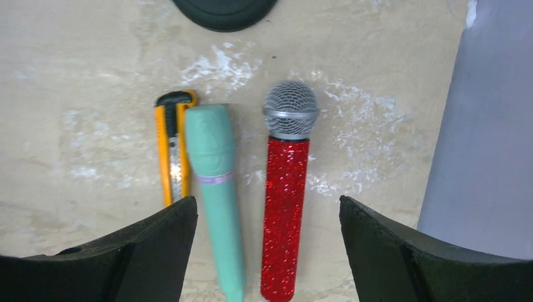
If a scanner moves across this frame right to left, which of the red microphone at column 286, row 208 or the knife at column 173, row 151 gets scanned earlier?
the red microphone
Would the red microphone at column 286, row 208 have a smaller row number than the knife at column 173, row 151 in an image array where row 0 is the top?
no
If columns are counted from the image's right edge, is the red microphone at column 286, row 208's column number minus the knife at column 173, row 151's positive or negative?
negative
